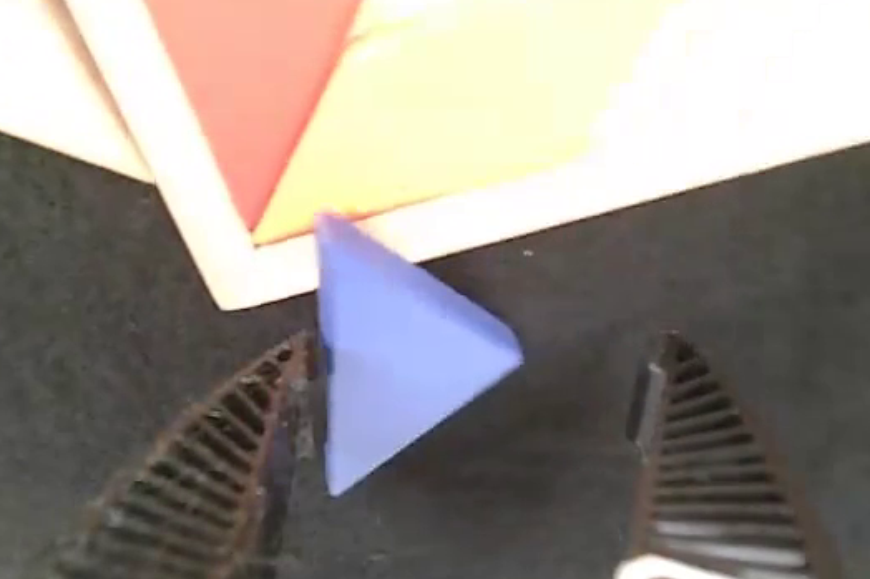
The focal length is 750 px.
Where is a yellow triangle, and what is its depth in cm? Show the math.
Position in the image: (487, 90)
Edges: (445, 8), (491, 183)
Span in the image = √((491 − 445)² + (183 − 8)²) = 181 px
Actual span ≈ 2.7 cm
Depth = focal length × actual span ÷ span in the image = 750 × 2.7 ÷ 181 = 11.2 cm
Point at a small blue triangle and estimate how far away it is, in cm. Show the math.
Position in the image: (414, 350)
Edges: (329, 354), (518, 346)
Span in the image = √((518 − 329)² + (354 − 346)²) = 189 px
Actual span ≈ 3.2 cm
Depth = focal length × actual span ÷ span in the image = 750 × 3.2 ÷ 189 = 12.7 cm
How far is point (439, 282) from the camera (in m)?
0.126
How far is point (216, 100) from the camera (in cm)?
11.2
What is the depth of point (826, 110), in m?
0.112
